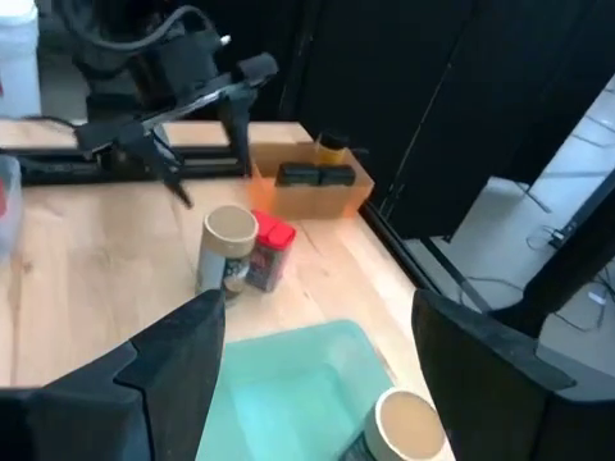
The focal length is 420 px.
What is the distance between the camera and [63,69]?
2.29 metres

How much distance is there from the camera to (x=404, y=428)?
0.31 meters

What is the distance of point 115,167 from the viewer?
58.9 cm

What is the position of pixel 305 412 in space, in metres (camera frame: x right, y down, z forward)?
(-0.003, 0.183, 0.416)

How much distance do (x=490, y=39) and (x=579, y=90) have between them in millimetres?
1372

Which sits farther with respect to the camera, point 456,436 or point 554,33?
point 554,33

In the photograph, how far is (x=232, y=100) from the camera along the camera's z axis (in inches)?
14.31

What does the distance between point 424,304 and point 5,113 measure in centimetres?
222.5

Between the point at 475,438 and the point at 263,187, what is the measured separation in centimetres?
53.7

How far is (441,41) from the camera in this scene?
1352 millimetres

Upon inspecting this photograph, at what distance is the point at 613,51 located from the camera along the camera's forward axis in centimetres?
229.2

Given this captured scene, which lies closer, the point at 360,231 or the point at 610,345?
the point at 360,231

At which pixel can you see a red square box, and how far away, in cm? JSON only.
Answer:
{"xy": [276, 250], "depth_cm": 47.7}

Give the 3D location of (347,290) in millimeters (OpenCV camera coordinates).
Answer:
(53, 80, 564)

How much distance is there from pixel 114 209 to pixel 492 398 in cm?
57.4

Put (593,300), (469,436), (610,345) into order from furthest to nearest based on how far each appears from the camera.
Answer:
(593,300) > (610,345) > (469,436)

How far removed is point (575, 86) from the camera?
2.39m

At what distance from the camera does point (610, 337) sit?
6.422 feet
